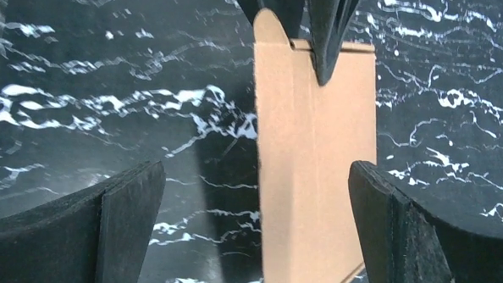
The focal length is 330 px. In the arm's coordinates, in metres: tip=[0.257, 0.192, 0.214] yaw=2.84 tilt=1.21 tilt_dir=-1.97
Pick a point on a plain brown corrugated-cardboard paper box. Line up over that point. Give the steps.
Plain brown corrugated-cardboard paper box: at (315, 129)
Where the gripper would land: (207, 207)
Error right in the picture ≈ 0.058 m
Error up in the picture ≈ 0.043 m
Picture right, in the arm's axes = (cos(yaw), sin(yaw)) = (cos(2.84), sin(2.84)) = (-0.955, 0.297)
Picture up, in the arm's axes = (-sin(yaw), cos(yaw)) = (-0.297, -0.955)
Move = error right * picture right + error up * picture up = 0.058 * (-0.955, 0.297) + 0.043 * (-0.297, -0.955) = (-0.068, -0.024) m
Goal = tip + move = (0.257, 0.192) + (-0.068, -0.024) = (0.189, 0.168) m
Length of the move = sqrt((-0.068)^2 + (-0.024)^2) = 0.072 m
Lined up before moving (within 0.02 m)? 0.072 >= 0.02, so no
